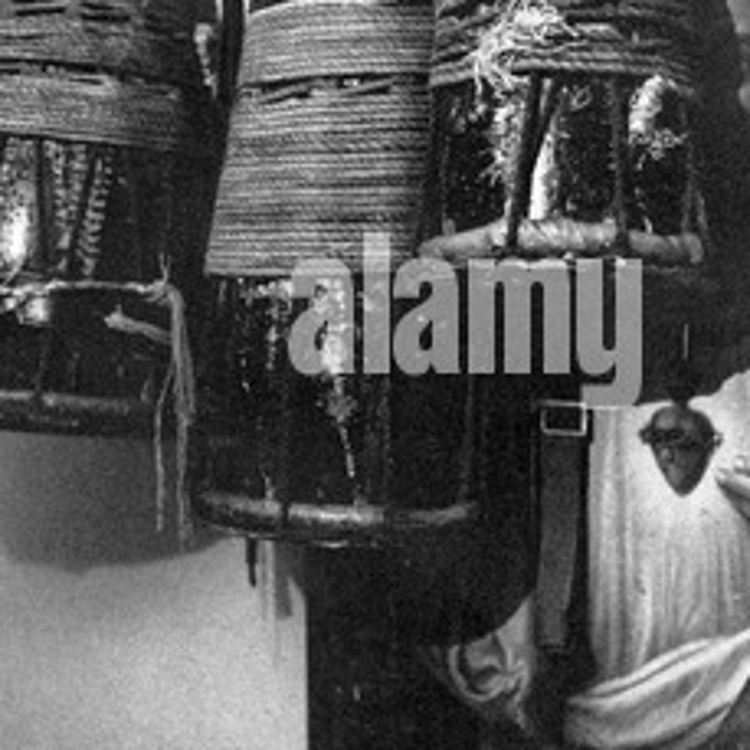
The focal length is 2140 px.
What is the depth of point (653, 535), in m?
1.66
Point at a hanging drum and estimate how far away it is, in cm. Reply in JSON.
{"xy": [345, 178], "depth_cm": 153.7}
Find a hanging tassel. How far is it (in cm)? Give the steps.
Pixel: (168, 397)
Edge pixels: (162, 280), (185, 545)
Size in the image = √((185 − 162)² + (545 − 280)²) = 266 px
Actual size ≈ 20.5 cm
Distance from the camera = focal length × actual size / size in the image = 2140 × 20.5 / 266 = 164.9 cm
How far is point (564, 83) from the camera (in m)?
1.43
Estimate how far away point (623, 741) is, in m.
1.67
